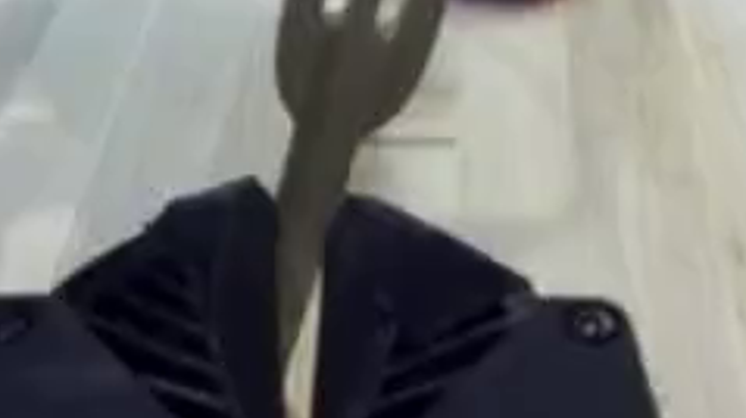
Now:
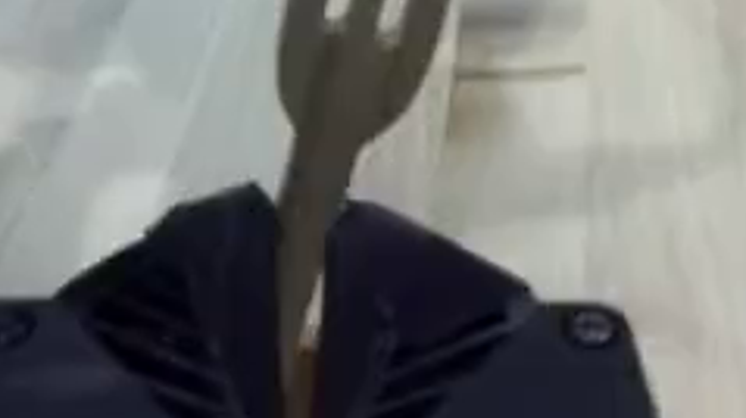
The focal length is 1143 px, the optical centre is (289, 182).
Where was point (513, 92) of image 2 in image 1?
[391, 157]
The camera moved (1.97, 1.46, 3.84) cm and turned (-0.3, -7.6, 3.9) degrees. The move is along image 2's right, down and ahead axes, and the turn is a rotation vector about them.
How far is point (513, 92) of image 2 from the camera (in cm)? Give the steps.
Match in image 1: (391, 157)
Lens distortion: small
Without the rotation = (391, 157) rotated by (0.3, 7.6, -3.9) degrees = (544, 138)
Shift in y = 138 - 92 = 46 px
Pixels from centre = 138 - 182 = -44 px
Depth = (focal length × move down - pixels from centre × move ahead) / shift = (1143 × 1.46 - (-44) × 3.84) / 46 = (1668.78 - (-168.96)) / 46 = 1837.74 / 46 = 40.0 cm
